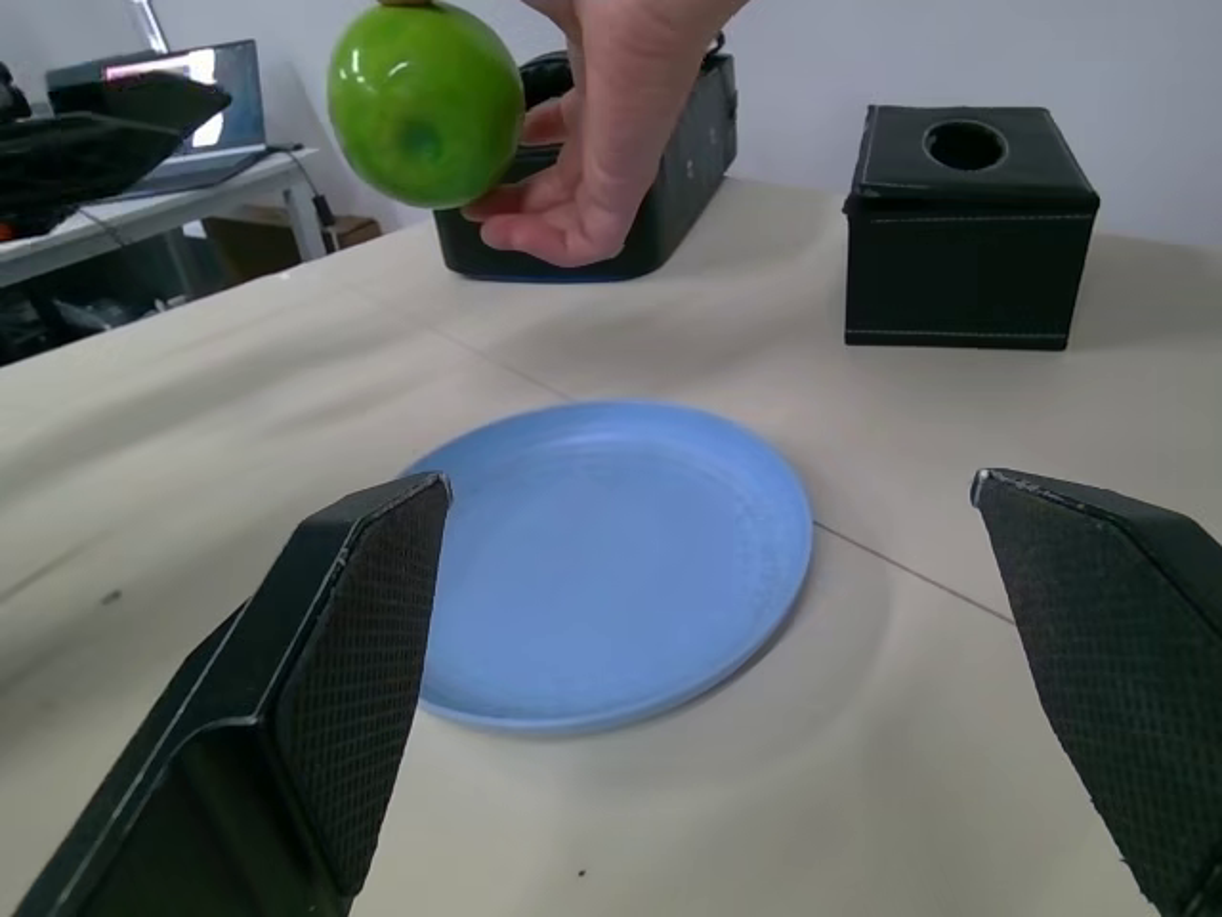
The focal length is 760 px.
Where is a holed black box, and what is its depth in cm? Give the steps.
Location: (970, 226)
Endpoints: (848, 223), (1092, 230)
Span in the image = √((1092 − 848)² + (230 − 223)²) = 244 px
True span ≈ 11.7 cm
Depth = focal length × true span / span in the image = 760 × 11.7 / 244 = 36.4 cm
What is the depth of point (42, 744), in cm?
28.1
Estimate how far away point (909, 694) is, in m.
0.245
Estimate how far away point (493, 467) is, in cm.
38.0
